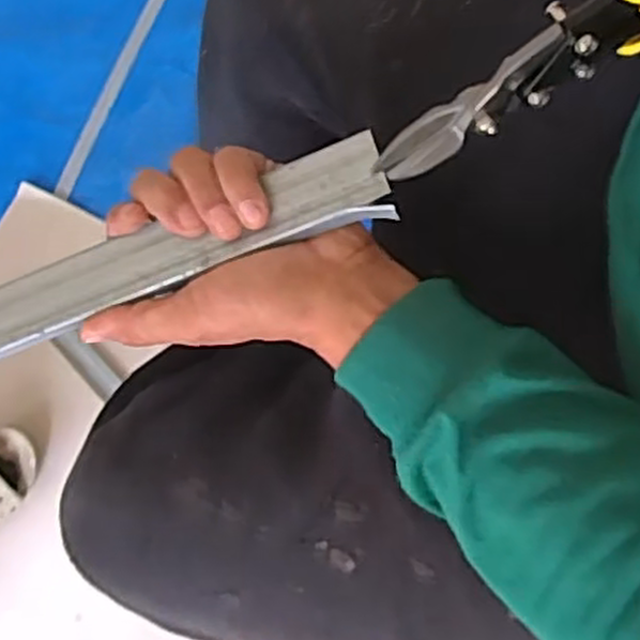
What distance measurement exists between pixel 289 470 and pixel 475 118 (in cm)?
19.8

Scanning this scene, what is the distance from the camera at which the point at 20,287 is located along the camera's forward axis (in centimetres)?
43.9

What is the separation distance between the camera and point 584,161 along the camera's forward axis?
431mm

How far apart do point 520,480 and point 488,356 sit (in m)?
0.053

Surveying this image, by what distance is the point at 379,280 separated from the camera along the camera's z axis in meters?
0.403

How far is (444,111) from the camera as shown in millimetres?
364

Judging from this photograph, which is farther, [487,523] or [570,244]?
[570,244]

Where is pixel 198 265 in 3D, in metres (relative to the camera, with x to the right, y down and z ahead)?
(-0.062, -0.029, 0.408)

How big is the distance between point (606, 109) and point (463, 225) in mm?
97

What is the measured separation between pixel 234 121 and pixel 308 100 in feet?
0.365

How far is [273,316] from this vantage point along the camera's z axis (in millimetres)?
393

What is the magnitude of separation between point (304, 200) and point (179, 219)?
65mm

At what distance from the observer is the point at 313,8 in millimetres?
516

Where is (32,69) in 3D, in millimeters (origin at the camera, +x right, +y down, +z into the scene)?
(-486, -423, 1288)

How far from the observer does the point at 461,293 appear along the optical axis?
422 mm

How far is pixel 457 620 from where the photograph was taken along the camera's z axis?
42.6 centimetres

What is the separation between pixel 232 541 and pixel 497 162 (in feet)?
0.783

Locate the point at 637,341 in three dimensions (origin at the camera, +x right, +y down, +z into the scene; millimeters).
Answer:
(149, 6, 407)

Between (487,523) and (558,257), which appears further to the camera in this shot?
(558,257)

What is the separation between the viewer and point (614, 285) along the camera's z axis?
0.420 meters
